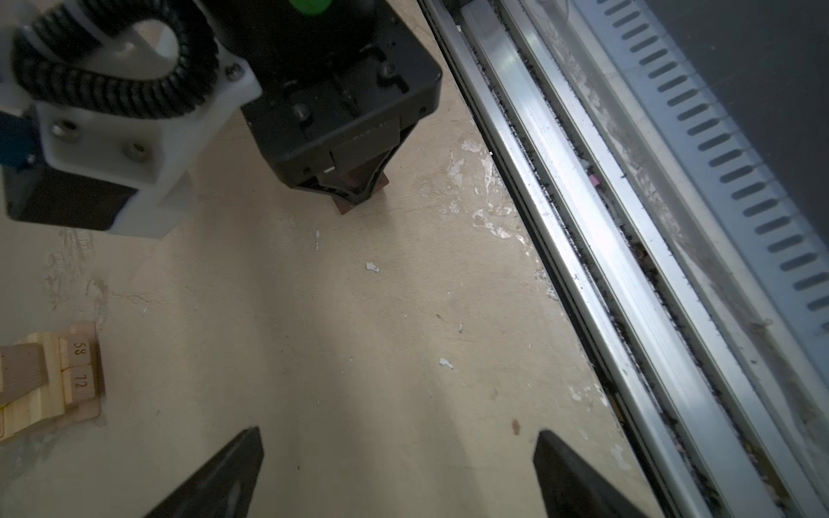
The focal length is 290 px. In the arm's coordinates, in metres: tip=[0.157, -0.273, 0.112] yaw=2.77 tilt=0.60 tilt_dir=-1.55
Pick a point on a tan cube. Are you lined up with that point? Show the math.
Tan cube: at (79, 378)
Going straight down, the gripper lands at: (435, 343)
Gap right in the picture ≈ -0.271 m
Gap up in the picture ≈ -0.031 m
Picture right, in the arm's axes = (cos(yaw), sin(yaw)) = (cos(2.77), sin(2.77)) = (-0.932, 0.363)
Picture up, in the arm's axes = (-sin(yaw), cos(yaw)) = (-0.363, -0.932)
Move = gap right × picture right + gap up × picture up = -0.271 × (-0.932, 0.363) + (-0.031) × (-0.363, -0.932) = (0.264, -0.069) m
Goal = tip + move = (0.157, -0.273) + (0.264, -0.069) = (0.421, -0.342) m
Length of the move = √(0.264² + (-0.069)²) = 0.273 m
Lined up (within 0.02 m)? 0.273 ≥ 0.02, so no
